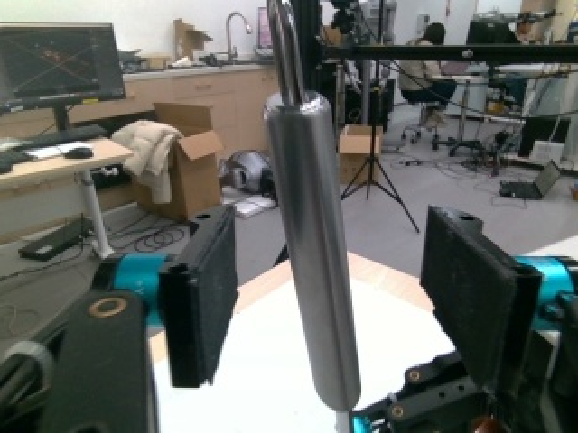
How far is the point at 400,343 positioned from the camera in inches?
21.54

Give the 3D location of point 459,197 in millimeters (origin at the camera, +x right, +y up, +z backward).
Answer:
(1198, 133, -2732)

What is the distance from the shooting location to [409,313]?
1.995 feet

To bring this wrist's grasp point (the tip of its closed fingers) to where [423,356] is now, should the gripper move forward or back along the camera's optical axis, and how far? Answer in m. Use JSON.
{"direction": "forward", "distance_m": 0.410}

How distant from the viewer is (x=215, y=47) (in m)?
3.42

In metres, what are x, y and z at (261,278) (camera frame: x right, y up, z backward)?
(-0.051, -0.114, -0.721)

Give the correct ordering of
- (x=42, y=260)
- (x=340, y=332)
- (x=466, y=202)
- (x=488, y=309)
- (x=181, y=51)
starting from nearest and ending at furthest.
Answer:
1. (x=488, y=309)
2. (x=340, y=332)
3. (x=42, y=260)
4. (x=466, y=202)
5. (x=181, y=51)

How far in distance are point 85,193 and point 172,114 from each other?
2.929 feet

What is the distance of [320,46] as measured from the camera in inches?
52.86

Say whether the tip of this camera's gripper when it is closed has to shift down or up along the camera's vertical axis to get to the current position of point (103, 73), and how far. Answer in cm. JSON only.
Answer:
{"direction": "up", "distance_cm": 64.8}

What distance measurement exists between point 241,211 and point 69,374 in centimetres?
241.0

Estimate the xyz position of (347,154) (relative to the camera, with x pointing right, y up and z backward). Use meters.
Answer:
(0.421, 0.447, -2.805)

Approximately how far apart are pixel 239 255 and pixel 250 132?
163.3 cm

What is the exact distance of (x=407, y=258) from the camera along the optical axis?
1.99 m

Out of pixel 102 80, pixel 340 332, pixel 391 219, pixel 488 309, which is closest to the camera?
pixel 488 309

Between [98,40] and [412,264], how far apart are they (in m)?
1.78

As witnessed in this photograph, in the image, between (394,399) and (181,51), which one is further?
(181,51)

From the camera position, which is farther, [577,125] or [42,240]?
[577,125]

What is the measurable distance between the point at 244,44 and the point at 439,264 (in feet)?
12.76

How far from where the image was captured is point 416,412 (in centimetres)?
18.2

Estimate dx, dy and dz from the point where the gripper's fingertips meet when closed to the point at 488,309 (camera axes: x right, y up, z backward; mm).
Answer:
(26, -11, 39)

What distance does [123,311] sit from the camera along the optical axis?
0.07 meters

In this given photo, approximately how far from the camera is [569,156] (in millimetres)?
3265

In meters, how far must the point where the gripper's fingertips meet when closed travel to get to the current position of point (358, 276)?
0.63

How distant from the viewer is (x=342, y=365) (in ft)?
0.39

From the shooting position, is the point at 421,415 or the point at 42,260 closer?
the point at 421,415

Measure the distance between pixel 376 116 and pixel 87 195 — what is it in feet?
8.32
